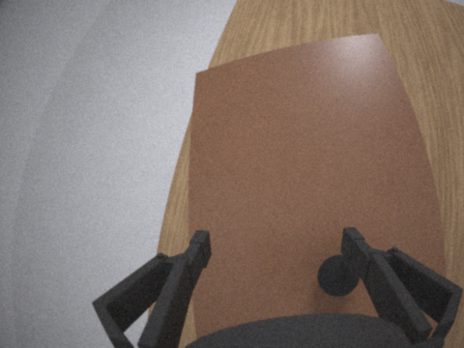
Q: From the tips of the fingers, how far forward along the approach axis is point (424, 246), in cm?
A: About 1.3 cm.
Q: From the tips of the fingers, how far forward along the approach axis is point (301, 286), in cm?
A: About 3.2 cm.
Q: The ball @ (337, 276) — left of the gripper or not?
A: No.
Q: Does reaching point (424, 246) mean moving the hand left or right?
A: Right.
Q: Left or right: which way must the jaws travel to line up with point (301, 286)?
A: Right.
